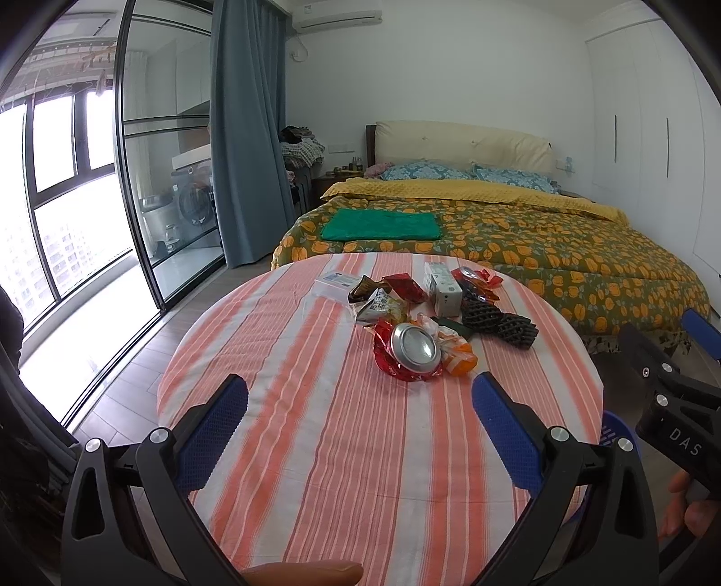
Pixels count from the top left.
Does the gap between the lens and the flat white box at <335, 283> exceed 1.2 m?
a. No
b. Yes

a

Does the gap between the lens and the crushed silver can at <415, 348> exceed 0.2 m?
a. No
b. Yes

b

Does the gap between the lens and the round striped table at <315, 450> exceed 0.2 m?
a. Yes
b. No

a

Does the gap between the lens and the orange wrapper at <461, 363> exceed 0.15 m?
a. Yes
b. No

a

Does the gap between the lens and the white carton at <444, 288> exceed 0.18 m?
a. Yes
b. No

a

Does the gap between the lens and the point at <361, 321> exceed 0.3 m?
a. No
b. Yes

b

